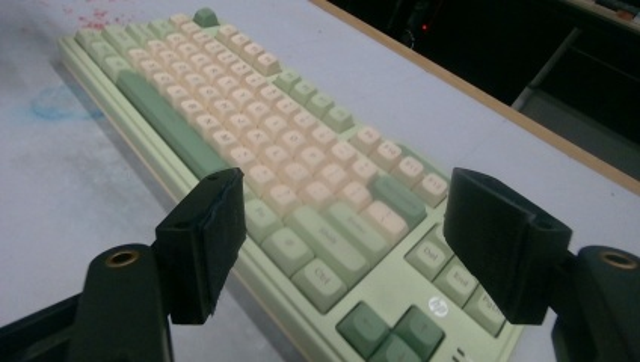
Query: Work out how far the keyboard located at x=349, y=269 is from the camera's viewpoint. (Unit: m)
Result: 0.161 meters
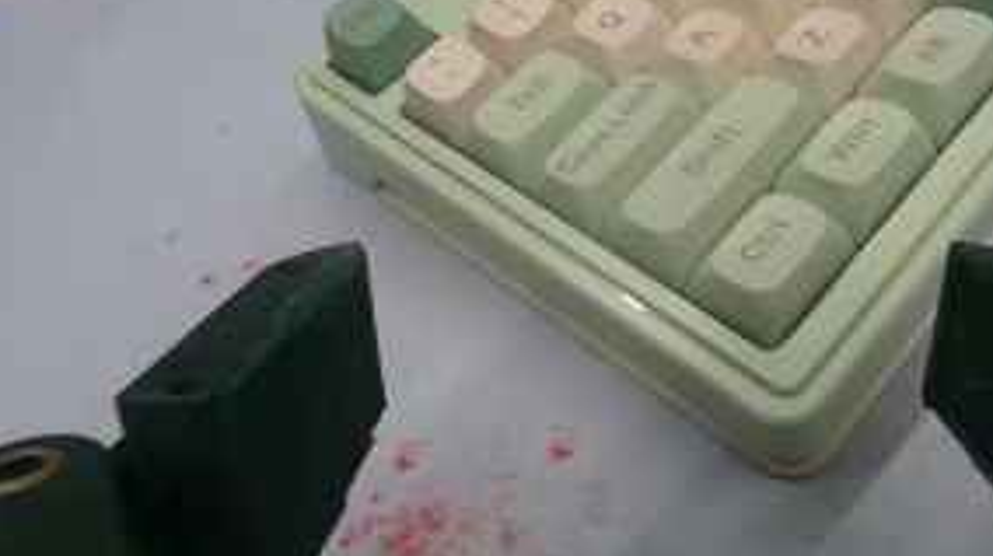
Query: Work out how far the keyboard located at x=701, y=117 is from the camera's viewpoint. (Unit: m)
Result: 0.136 meters
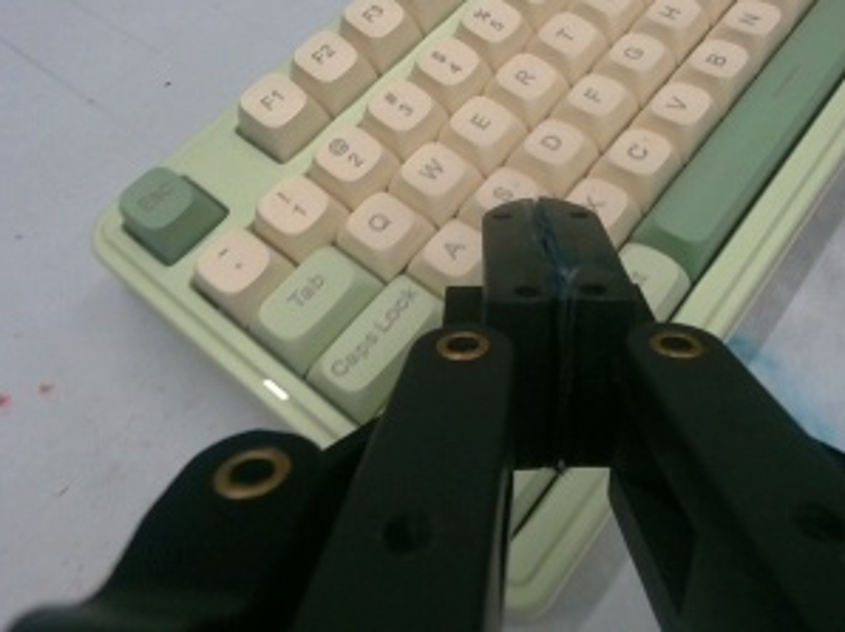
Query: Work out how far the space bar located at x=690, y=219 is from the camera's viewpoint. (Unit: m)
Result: 0.140 meters
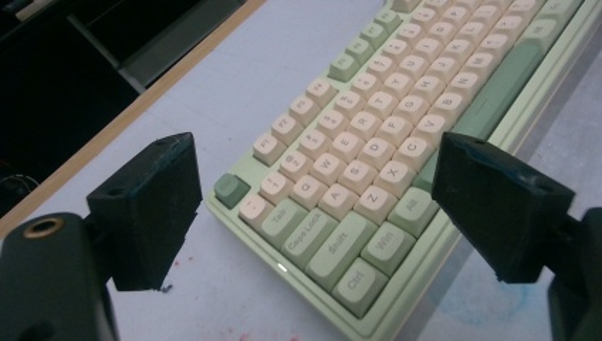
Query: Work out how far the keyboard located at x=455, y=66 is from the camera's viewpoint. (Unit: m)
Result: 0.196 meters
